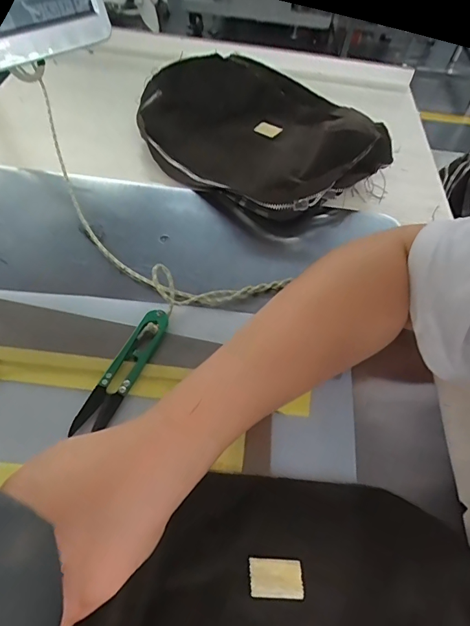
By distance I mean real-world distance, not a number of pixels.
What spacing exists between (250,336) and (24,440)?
161 mm

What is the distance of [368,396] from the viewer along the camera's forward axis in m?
0.37

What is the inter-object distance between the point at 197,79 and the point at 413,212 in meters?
0.28

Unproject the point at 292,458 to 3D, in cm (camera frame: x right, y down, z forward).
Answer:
(3.9, 9.7, 28.3)

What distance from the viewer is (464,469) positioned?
29.3cm

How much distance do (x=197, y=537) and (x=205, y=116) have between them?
425mm

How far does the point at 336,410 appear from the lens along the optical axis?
0.971 feet

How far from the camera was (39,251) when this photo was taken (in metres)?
0.36

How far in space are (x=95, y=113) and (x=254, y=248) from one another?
0.856 ft

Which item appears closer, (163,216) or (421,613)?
(421,613)

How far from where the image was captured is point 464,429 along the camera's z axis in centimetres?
31.1

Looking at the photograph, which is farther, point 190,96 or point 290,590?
point 190,96

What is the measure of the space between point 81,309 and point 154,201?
0.14m

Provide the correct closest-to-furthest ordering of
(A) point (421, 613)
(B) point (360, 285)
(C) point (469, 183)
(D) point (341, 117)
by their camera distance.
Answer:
(A) point (421, 613), (B) point (360, 285), (D) point (341, 117), (C) point (469, 183)

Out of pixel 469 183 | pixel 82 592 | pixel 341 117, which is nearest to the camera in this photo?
pixel 82 592

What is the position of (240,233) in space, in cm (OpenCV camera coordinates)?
(0.5, -7.6, 40.9)

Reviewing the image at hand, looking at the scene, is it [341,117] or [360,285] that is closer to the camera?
[360,285]

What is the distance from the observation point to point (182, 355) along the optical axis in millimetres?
317

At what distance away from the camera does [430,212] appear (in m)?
0.46

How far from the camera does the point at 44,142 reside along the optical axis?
0.41 m

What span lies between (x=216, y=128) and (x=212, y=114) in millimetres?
15

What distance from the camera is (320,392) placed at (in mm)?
301

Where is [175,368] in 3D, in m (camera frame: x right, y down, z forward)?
(-0.044, 0.040, 0.309)
